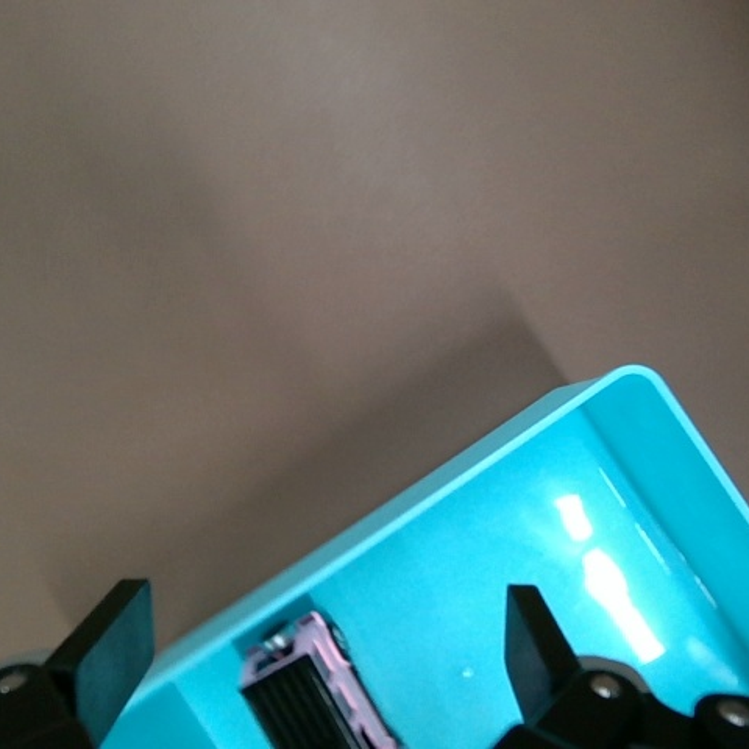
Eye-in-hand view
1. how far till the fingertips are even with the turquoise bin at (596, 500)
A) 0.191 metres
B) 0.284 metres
A) 0.191 metres
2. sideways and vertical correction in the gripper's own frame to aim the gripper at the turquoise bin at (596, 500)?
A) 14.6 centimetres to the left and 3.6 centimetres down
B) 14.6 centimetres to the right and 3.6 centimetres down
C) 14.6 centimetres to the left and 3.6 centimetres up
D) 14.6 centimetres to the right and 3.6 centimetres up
B) 14.6 centimetres to the right and 3.6 centimetres down
